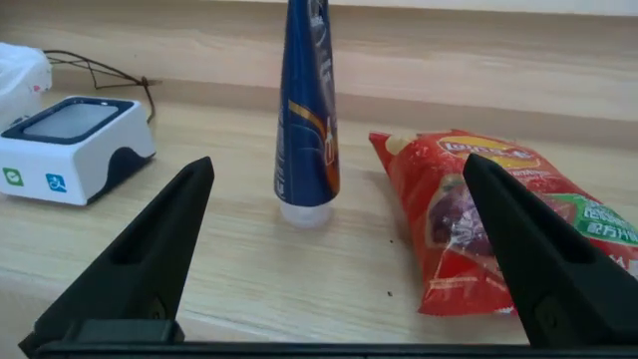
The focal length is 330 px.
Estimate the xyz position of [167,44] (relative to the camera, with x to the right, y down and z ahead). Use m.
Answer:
(-0.293, -0.265, 0.626)

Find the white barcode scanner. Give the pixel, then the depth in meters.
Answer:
(70, 145), 0.280 meters

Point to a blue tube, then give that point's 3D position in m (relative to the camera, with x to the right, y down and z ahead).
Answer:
(310, 110), at (-0.005, -0.046, 0.210)

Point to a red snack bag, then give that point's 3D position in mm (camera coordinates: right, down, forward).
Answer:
(450, 219), at (86, 26, 213)

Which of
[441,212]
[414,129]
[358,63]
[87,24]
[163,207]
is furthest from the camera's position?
[87,24]

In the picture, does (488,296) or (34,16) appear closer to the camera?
(488,296)

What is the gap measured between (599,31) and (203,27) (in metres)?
0.623

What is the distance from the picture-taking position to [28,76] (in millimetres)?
393

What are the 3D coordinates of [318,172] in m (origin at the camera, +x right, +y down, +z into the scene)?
(0.000, -0.006, 0.242)

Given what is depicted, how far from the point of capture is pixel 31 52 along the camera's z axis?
1.483 ft

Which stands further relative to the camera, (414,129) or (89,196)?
(414,129)

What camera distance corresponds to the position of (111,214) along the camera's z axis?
0.973 feet

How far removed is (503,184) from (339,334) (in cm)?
15.0

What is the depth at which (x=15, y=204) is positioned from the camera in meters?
0.304

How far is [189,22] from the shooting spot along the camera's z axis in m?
0.593

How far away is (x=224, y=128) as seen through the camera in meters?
0.460

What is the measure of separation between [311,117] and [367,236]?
4.89 inches

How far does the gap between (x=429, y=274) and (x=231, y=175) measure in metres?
0.237

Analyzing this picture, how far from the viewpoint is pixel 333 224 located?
295 mm

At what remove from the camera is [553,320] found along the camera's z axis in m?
0.076
